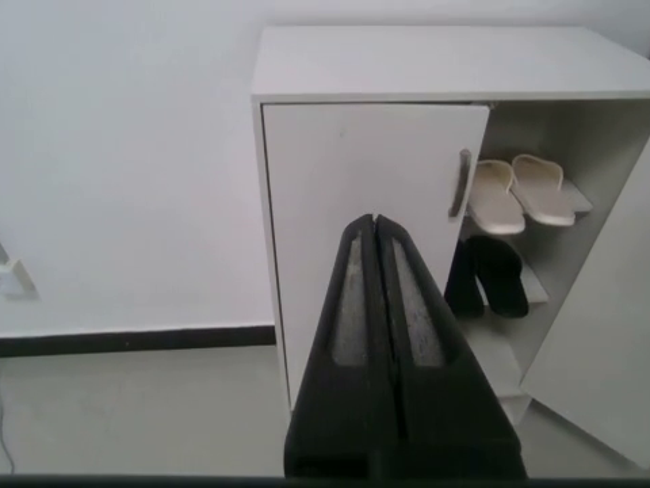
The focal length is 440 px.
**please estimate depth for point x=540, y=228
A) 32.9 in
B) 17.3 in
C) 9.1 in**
A) 32.9 in

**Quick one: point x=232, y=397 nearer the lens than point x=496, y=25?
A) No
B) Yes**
A) No

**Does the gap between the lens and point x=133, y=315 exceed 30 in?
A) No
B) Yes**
B) Yes

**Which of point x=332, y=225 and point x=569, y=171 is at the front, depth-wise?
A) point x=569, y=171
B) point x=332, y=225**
B) point x=332, y=225

